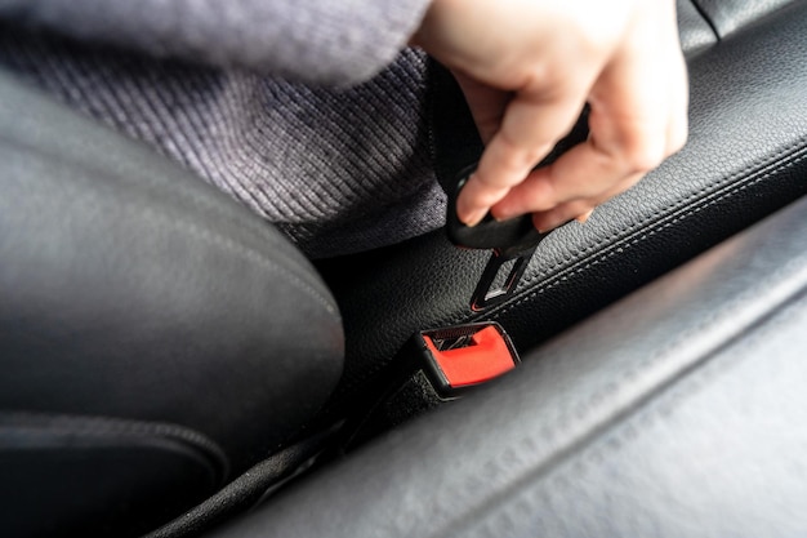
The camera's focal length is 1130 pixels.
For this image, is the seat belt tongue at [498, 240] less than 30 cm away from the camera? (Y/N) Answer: N.
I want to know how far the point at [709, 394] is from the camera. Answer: I'd estimate 37.9 cm.
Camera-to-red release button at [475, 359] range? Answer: Estimated at 50.0 cm.
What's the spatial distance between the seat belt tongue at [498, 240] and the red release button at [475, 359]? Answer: Straight line: 6.6 cm.
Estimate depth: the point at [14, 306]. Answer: 33.2 cm or so.
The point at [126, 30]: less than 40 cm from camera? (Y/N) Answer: Y.
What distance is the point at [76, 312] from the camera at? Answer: Depth: 34.0 cm.
